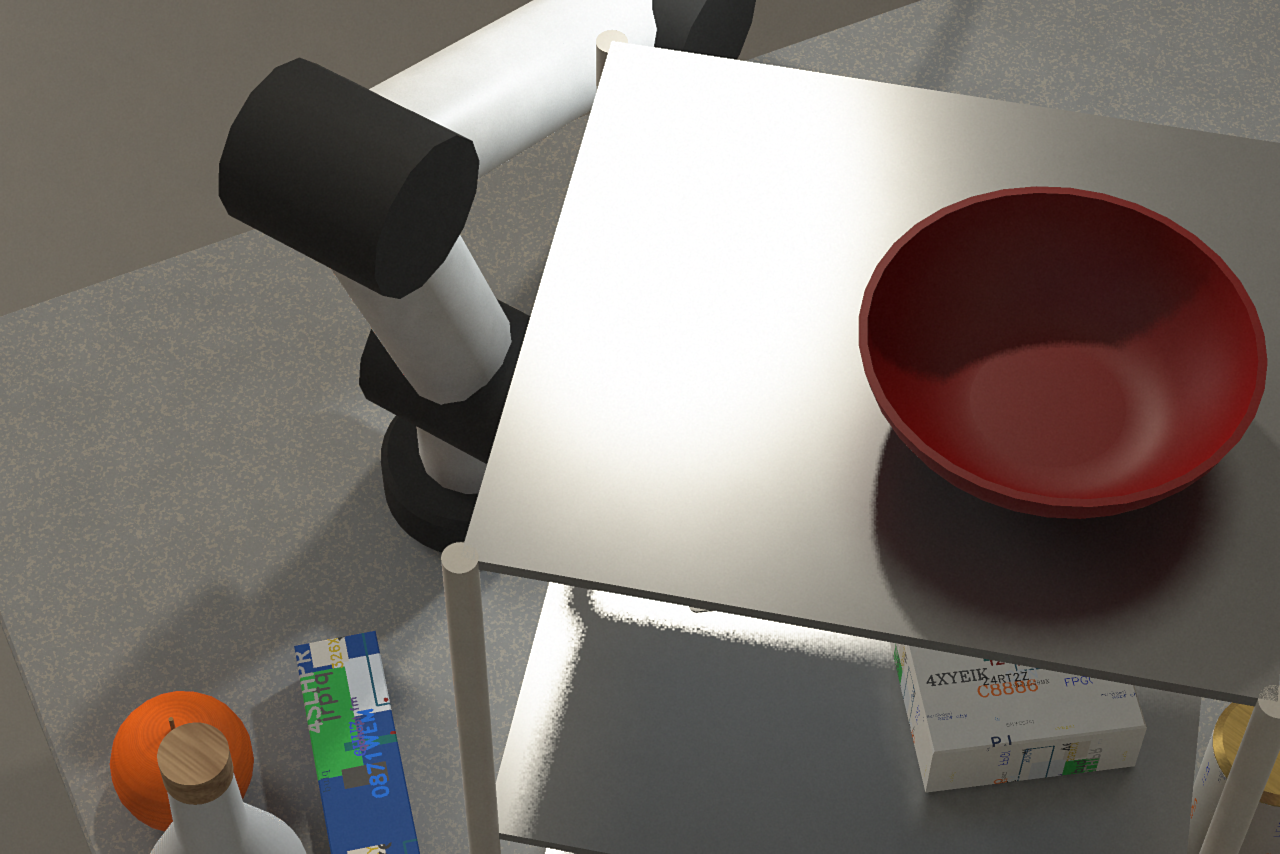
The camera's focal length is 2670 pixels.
Find the distance between the bowl at pixel 1061,351 and the camera. [feet] Leave out the unit. 3.0
the depth at the surface at 124,517 (feet)? Leave out the unit. 5.1
How far apart are the bowl at pixel 1061,351 and the surface at 524,303 in real space, point to point (feet)? Leave out the unit. 2.5
What's the depth to the surface at 791,813 (feet)? Leave out the unit. 3.3
Could you work out the distance between the surface at 791,813 and the surface at 387,401 (feet)? Leave out the unit. 1.7
Depth estimate for the surface at 150,790, please. [feet] Leave out the unit. 4.5
Quick sanity check: the surface at 524,303 more than 10 feet out from the camera? Write 1 for yes and 0 for no. 0
